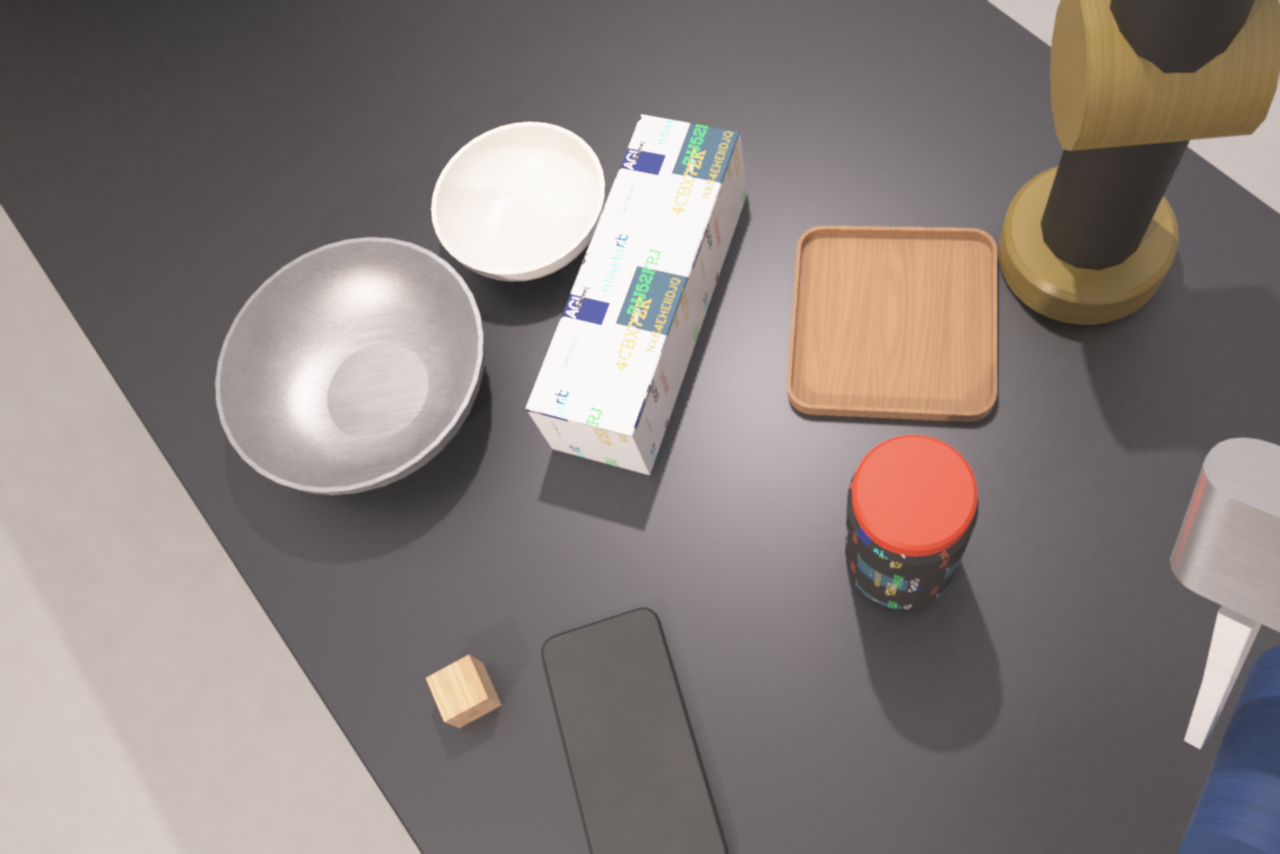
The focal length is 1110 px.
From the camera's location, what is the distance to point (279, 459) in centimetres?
73.1

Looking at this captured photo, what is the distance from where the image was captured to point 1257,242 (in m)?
0.71

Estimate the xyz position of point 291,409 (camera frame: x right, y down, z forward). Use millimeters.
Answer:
(-240, -12, 763)

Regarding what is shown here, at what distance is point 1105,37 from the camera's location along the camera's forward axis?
0.52 metres

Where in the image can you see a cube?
(463,691)

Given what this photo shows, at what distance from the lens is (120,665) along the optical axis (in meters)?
1.56

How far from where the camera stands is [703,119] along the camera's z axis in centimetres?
81.2

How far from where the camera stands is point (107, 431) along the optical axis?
1.71 meters

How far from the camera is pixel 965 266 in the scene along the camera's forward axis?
2.398 feet

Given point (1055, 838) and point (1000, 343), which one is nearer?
point (1055, 838)

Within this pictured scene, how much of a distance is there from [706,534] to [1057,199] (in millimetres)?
289

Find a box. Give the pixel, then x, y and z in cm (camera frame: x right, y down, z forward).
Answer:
[641,294], at (0.1, -8.2, 68.4)

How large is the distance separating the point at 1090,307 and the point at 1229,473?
1.072 feet

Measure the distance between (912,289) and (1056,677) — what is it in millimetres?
260

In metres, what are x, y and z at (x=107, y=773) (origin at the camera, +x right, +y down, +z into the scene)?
(-0.720, 0.469, 1.501)

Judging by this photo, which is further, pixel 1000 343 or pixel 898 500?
pixel 1000 343

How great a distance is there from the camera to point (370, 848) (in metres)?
1.41

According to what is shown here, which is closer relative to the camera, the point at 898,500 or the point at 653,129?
the point at 898,500

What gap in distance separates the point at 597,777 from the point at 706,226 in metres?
0.34
